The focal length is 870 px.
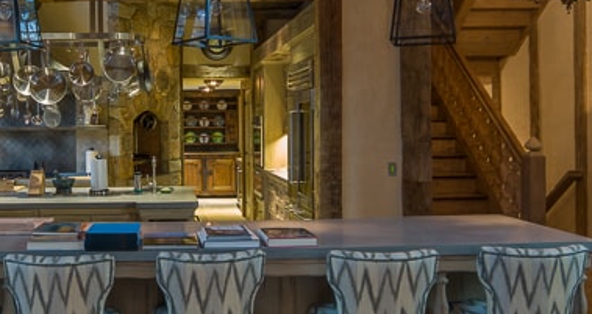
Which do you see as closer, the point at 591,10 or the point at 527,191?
the point at 527,191

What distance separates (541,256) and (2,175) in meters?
7.75

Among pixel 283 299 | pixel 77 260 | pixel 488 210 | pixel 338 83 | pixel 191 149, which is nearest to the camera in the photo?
pixel 77 260

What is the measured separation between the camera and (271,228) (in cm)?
437

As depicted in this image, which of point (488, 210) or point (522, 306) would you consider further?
point (488, 210)

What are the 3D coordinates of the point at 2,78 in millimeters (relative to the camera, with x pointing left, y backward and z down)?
(2200, -6382, -589)

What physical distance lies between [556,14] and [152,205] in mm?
5693

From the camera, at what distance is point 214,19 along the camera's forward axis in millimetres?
4274

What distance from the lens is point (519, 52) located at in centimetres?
1138

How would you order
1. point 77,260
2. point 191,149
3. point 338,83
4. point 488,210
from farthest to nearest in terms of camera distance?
point 191,149, point 488,210, point 338,83, point 77,260

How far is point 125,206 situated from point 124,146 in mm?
4942

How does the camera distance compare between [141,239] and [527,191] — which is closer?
[141,239]

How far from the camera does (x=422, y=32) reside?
15.8ft

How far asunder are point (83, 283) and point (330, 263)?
1.03 meters

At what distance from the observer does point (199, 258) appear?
11.6ft

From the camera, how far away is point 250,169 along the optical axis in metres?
14.0

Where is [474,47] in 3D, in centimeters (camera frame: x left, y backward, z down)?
(-222, -1129, -137)

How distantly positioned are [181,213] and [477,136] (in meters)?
3.26

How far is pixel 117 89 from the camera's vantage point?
648cm

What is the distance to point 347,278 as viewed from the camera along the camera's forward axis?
360cm

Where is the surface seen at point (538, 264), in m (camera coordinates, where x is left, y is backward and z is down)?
(-1.01, -3.72, 0.45)

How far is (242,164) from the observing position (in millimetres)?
15635

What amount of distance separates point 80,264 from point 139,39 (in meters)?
3.13
